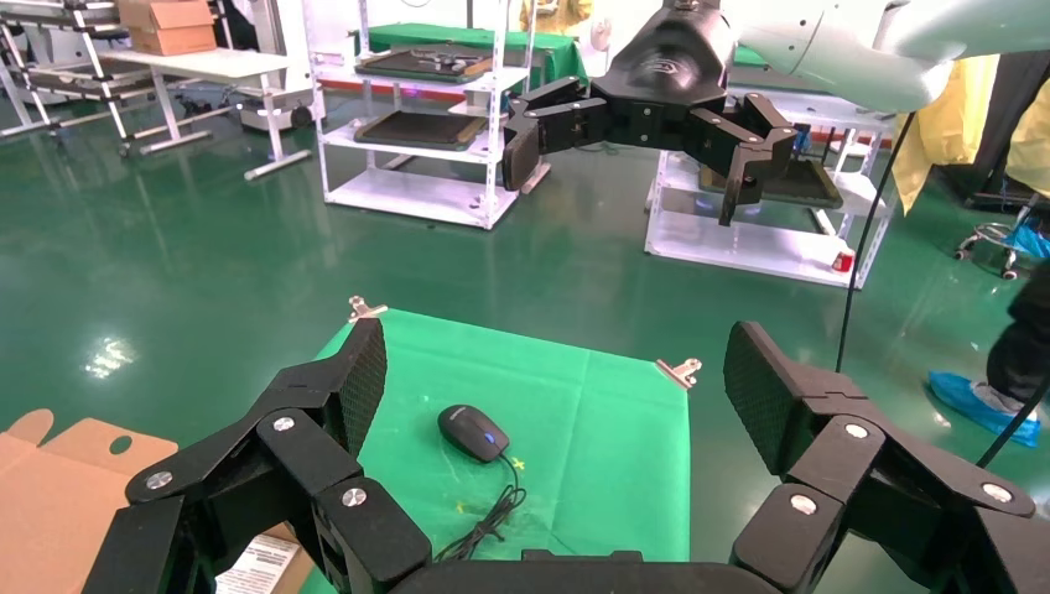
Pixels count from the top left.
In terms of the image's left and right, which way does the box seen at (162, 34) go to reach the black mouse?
Right.

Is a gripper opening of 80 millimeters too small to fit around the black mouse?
No.

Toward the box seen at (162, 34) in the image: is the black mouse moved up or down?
Up.

